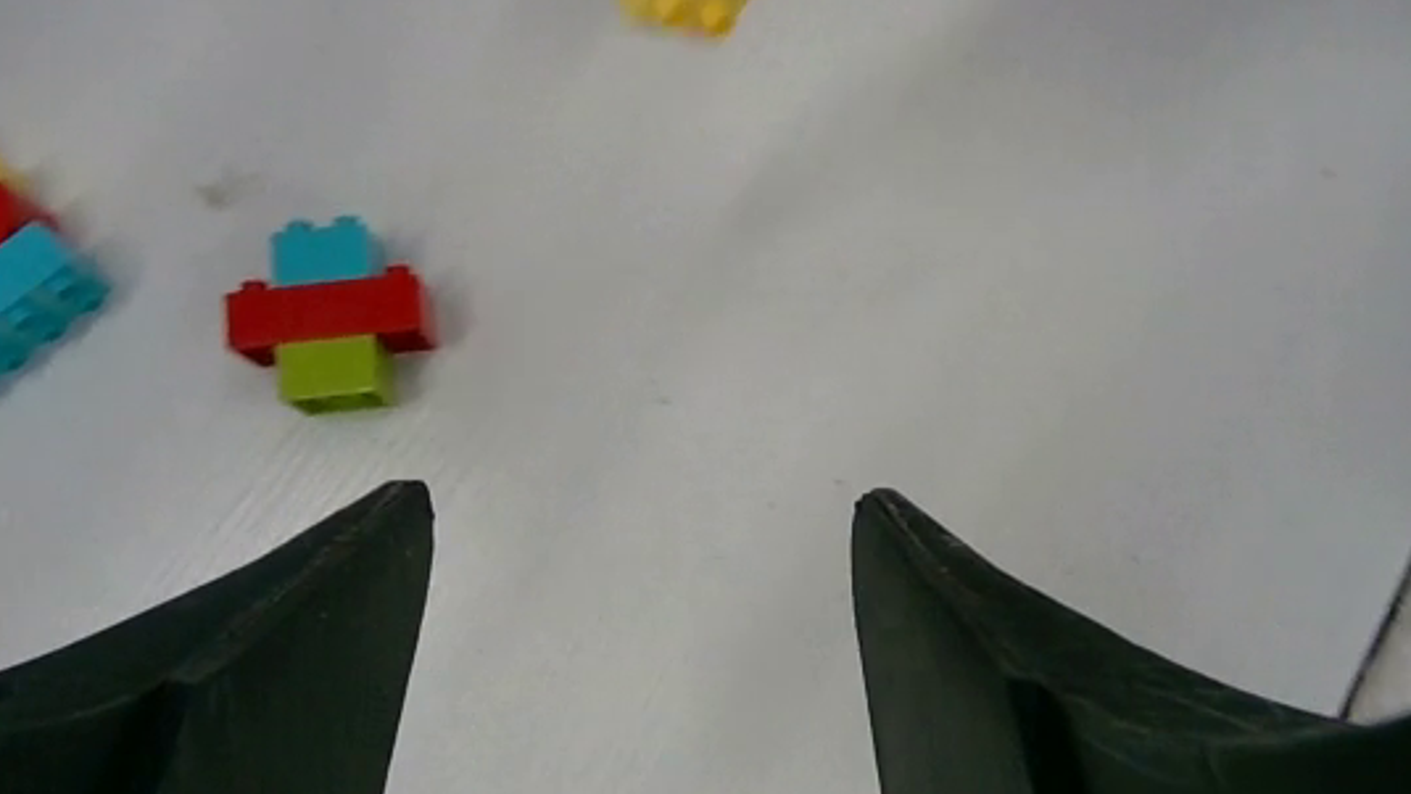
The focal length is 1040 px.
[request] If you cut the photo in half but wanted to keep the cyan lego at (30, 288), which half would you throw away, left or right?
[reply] Right
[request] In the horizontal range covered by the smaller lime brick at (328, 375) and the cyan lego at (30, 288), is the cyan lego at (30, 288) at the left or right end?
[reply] Left
